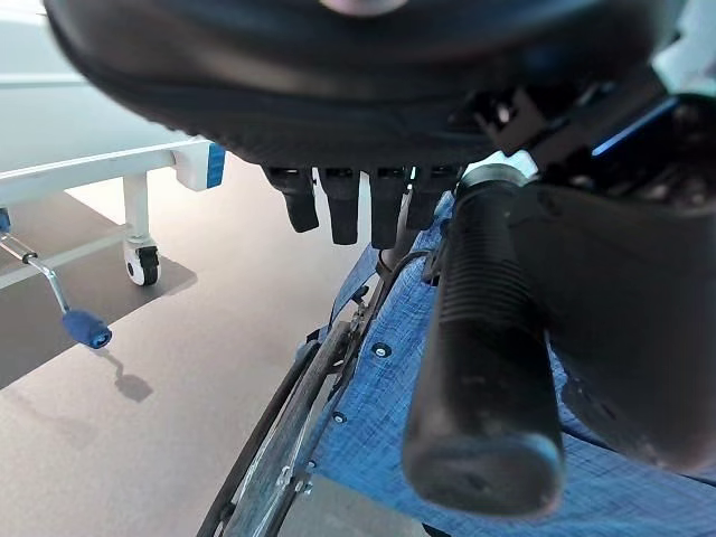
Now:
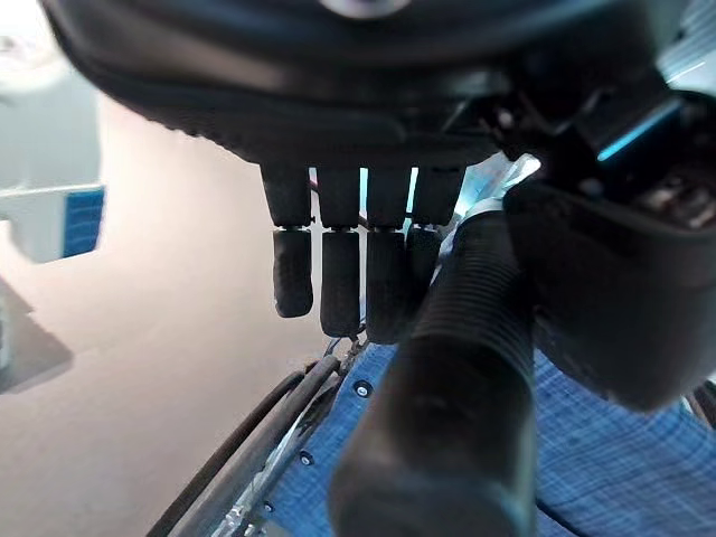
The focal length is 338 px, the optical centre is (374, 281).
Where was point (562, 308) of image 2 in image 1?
on the gripper
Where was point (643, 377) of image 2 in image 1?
on the gripper
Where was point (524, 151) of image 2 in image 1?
on the gripper
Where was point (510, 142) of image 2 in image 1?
on the gripper
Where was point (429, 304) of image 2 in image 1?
on the gripper
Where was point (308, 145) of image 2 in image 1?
on the gripper
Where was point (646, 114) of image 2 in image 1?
on the gripper
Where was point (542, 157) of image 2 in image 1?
on the gripper
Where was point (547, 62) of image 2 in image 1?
on the gripper
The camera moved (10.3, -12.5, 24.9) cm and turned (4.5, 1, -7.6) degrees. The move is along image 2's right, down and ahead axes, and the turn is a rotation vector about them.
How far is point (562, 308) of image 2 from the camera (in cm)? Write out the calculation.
Same point in image 1: it moves with the camera, so can't triangulate
Depth by eye ≈ 6.3 cm
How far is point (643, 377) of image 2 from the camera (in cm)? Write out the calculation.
Same point in image 1: it moves with the camera, so can't triangulate
Depth by eye ≈ 5.7 cm
